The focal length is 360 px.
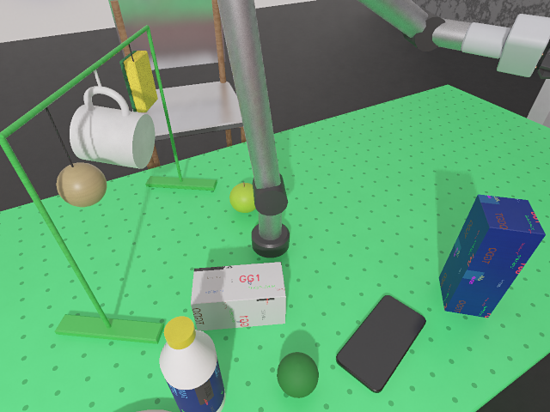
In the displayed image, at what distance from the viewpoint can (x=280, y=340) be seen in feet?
1.779

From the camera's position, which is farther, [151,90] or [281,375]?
[151,90]

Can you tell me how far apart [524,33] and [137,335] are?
716 millimetres

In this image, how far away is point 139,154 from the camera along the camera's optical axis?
526 mm

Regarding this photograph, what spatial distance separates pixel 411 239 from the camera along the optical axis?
2.299 feet

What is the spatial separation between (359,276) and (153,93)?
0.491 metres

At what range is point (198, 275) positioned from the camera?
21.42 inches

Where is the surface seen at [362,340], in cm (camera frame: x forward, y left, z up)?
(53.3, -12.9, -20.0)

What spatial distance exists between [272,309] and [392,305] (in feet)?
0.647

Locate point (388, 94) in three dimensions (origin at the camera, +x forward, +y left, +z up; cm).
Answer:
(264.8, -83.9, 82.0)

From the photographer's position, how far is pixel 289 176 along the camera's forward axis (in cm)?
85.9

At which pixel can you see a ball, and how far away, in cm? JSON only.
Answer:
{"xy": [82, 184], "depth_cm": 43.3}

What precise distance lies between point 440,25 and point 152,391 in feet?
2.328

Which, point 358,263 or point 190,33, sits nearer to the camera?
point 358,263

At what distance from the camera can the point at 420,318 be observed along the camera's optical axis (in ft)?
1.836

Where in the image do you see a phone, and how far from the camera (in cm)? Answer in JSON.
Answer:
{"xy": [381, 342], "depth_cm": 53.0}

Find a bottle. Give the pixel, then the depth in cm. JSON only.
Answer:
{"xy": [192, 367], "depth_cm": 37.5}

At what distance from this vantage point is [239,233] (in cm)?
71.5

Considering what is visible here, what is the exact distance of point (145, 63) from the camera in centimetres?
60.8

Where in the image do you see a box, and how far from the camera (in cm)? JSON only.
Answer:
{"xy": [238, 296], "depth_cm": 51.6}

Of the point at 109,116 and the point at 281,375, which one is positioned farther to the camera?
the point at 109,116
